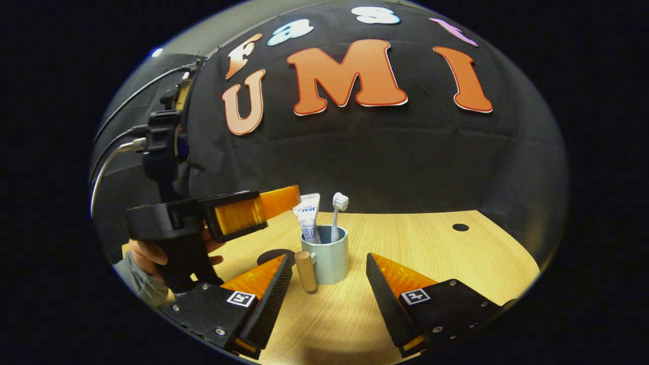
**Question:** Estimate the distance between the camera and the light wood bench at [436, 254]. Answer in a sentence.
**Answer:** That's 25.1cm.

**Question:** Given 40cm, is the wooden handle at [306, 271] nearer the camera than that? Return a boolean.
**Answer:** True

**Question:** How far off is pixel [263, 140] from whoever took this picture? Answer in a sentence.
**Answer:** That's 54.6cm.

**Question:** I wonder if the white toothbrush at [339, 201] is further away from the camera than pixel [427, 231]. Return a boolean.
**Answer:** False

